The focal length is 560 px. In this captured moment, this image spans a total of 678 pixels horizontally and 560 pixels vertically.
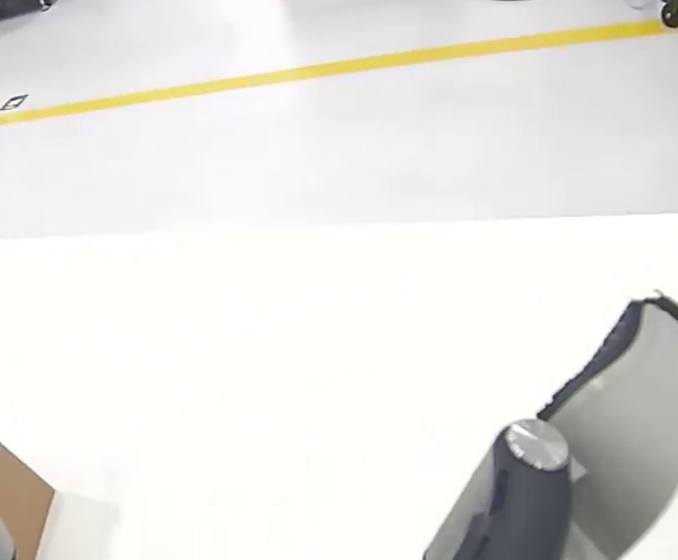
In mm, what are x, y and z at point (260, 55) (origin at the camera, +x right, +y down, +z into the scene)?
(-317, -894, 2152)

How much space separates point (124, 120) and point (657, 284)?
198.7 cm

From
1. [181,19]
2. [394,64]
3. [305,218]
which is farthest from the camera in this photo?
[181,19]

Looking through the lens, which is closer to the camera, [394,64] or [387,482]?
[387,482]

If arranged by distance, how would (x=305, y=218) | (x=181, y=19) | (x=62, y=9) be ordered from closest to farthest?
(x=305, y=218) < (x=181, y=19) < (x=62, y=9)

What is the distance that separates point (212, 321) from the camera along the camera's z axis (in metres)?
0.470

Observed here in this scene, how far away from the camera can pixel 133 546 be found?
352mm

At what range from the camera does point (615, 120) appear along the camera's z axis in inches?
60.31

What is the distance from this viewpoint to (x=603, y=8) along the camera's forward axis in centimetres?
193.2

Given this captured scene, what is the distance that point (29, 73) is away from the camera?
8.084 feet

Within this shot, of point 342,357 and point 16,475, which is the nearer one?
point 16,475

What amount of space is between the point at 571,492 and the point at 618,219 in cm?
43.7

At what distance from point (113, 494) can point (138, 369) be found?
107 millimetres

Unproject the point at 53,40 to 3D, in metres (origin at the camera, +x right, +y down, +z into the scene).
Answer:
(-1.515, -1.286, 2.716)

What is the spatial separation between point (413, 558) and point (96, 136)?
2.008 meters

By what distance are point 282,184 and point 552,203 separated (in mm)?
703

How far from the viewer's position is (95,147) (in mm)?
1894

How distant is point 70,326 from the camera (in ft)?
1.619

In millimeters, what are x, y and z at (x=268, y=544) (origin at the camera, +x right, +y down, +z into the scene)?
(-45, 166, 344)

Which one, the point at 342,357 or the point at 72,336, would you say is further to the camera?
the point at 72,336

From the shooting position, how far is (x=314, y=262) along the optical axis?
1.623 ft

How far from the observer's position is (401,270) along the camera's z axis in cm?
47.1

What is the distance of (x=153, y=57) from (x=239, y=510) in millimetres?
2387
